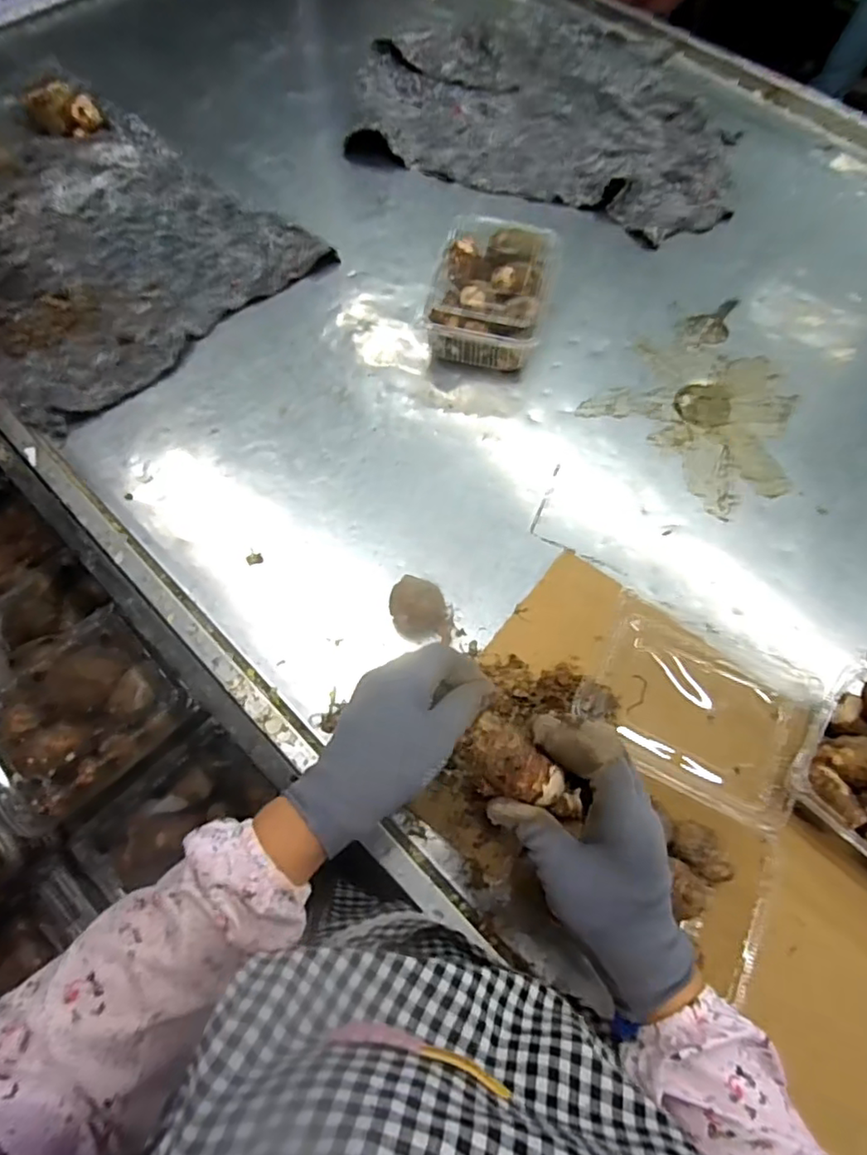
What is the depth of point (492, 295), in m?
0.668
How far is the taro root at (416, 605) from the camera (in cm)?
55.5
